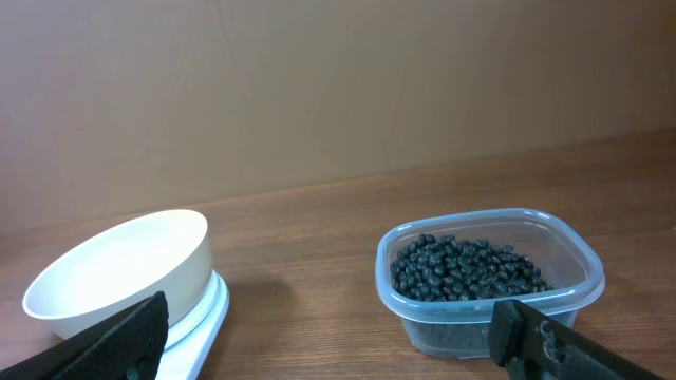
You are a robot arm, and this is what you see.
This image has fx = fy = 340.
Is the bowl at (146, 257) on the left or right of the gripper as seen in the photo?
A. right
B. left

B

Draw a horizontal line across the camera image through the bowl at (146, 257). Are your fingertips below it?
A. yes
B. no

A

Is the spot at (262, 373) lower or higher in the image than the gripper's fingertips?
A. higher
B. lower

B

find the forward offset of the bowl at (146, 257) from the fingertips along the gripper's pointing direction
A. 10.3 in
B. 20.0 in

A

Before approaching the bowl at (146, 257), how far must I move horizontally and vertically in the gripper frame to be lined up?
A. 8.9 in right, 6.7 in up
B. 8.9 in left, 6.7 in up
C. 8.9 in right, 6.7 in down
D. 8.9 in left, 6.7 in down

D

